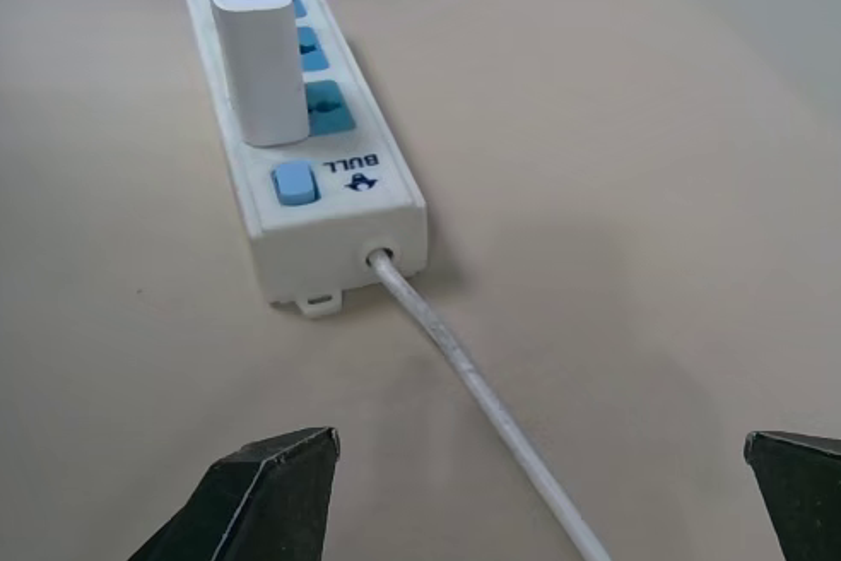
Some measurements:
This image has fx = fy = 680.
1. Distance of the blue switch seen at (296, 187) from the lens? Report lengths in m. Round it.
0.22
